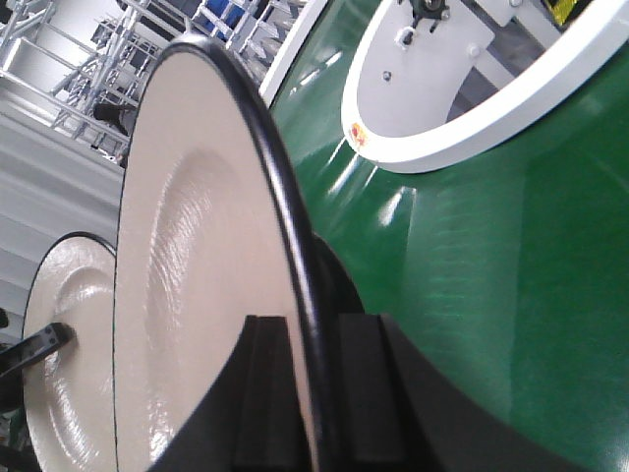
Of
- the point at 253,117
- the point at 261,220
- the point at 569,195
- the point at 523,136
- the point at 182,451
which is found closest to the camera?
the point at 182,451

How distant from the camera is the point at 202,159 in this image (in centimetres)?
18.2

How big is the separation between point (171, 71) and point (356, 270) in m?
0.519

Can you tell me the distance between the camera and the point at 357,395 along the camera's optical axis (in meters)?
0.086

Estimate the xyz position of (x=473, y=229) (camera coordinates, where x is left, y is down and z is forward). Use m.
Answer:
(-0.174, 0.009, 0.523)

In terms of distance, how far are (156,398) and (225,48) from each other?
0.556ft

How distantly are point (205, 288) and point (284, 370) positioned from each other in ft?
0.382

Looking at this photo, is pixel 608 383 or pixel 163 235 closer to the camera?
pixel 163 235

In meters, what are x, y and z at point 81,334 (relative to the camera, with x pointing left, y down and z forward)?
(0.206, 0.101, 0.435)

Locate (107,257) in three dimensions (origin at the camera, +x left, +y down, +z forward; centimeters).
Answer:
(16.0, 2.8, 38.0)

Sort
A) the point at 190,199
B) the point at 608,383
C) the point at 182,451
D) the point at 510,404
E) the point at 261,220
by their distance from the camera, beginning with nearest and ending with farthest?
the point at 182,451 < the point at 261,220 < the point at 190,199 < the point at 608,383 < the point at 510,404

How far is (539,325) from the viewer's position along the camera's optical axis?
41.2 centimetres

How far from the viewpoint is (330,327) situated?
9.9 centimetres

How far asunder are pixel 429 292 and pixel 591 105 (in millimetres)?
247

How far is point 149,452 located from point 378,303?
1.328 feet

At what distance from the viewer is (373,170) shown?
29.70 inches

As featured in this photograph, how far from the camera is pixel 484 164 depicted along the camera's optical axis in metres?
0.556

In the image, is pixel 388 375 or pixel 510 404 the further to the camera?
pixel 510 404

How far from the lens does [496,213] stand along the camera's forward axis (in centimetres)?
50.6

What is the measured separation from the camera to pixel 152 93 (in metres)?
0.195

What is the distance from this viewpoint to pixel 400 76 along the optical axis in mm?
907

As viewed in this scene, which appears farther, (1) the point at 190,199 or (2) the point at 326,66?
(2) the point at 326,66

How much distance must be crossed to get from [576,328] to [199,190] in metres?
0.332
